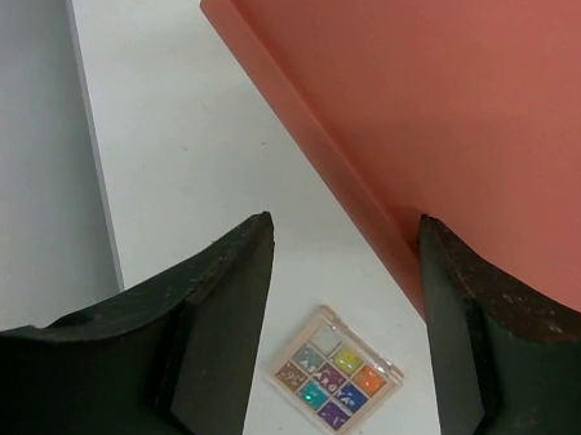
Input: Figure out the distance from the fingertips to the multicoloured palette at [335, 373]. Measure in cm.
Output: 22 cm.
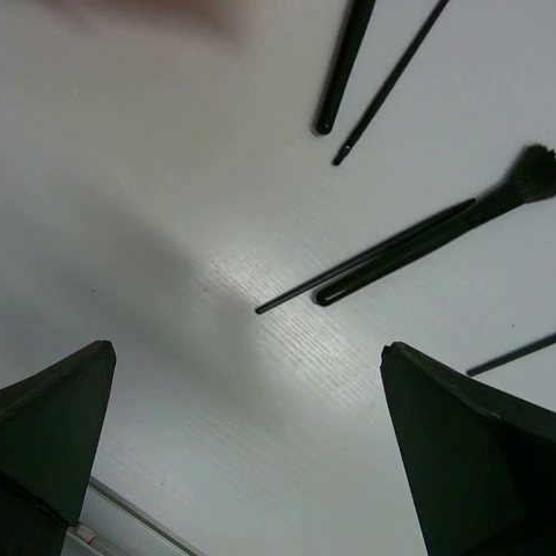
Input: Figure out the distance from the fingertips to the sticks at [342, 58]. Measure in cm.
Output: 21 cm.
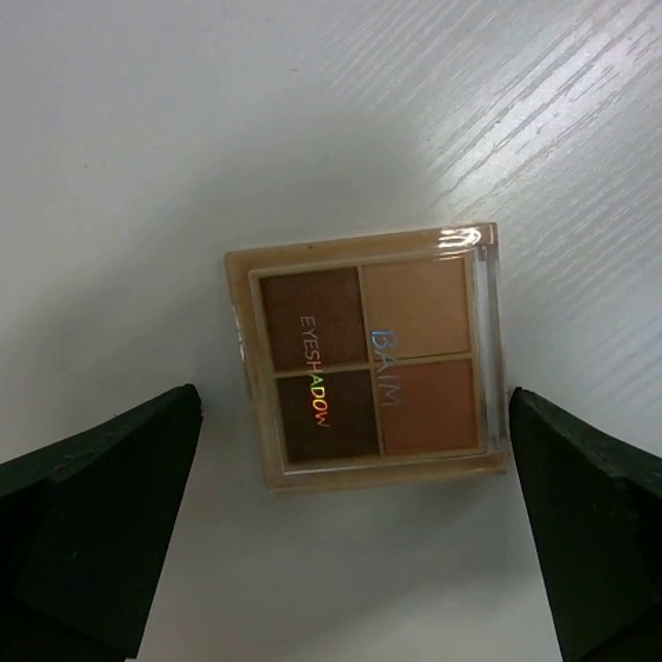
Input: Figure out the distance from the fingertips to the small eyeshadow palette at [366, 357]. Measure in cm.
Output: 2 cm.
